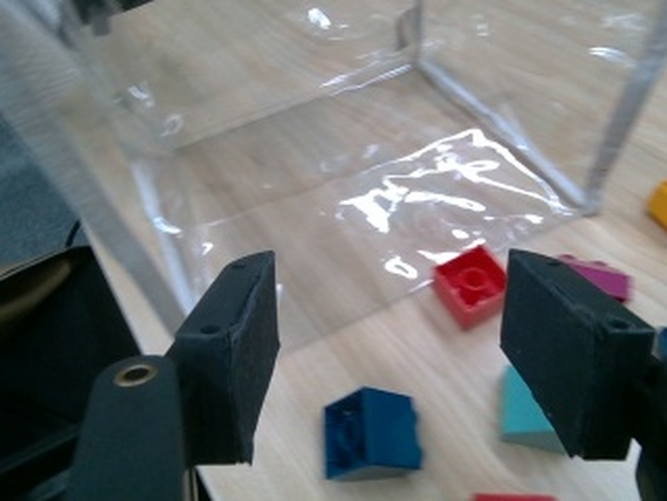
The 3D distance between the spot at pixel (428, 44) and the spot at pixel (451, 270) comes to 10.0 inches.
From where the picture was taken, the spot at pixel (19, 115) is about 4.6 inches away.
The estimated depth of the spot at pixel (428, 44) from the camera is 15.7 inches.
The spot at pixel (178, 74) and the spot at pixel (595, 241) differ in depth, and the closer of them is the spot at pixel (595, 241).
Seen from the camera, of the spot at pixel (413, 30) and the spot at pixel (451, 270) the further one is the spot at pixel (413, 30).
